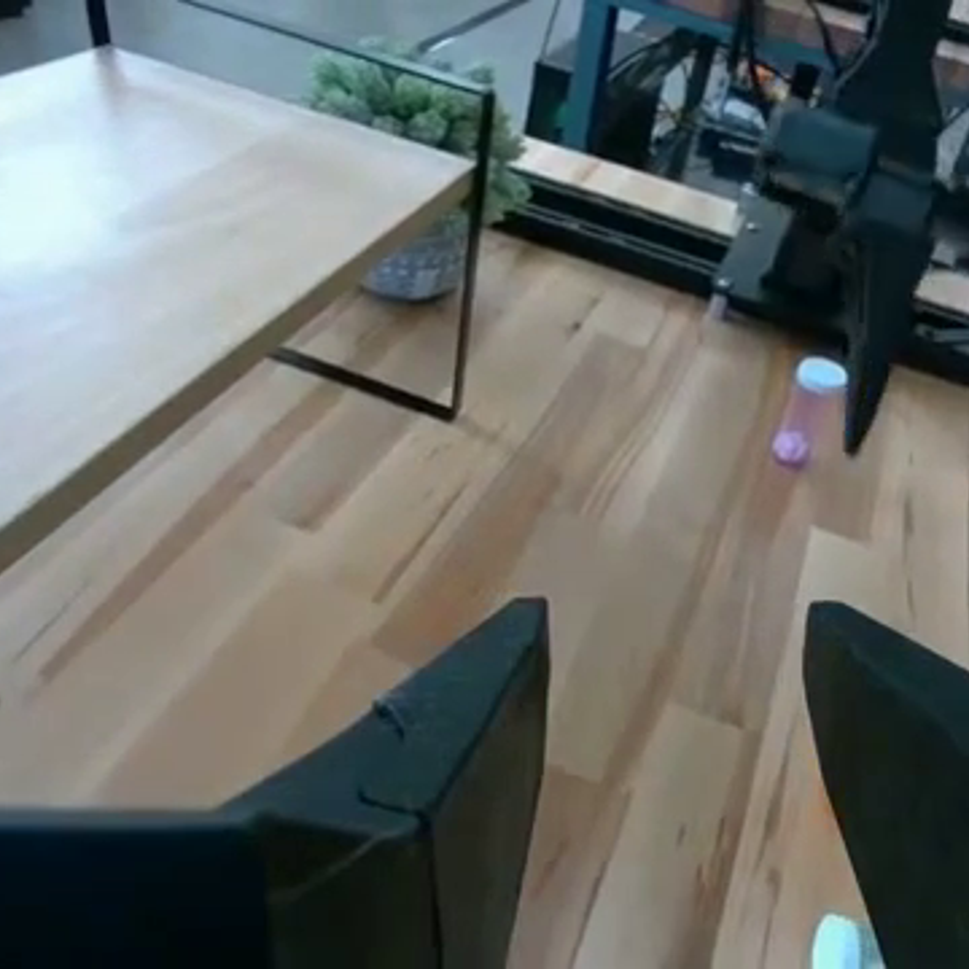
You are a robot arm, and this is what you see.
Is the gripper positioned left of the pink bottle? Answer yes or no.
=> Yes.
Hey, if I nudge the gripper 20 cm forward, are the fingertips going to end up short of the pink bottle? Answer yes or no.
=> Yes.
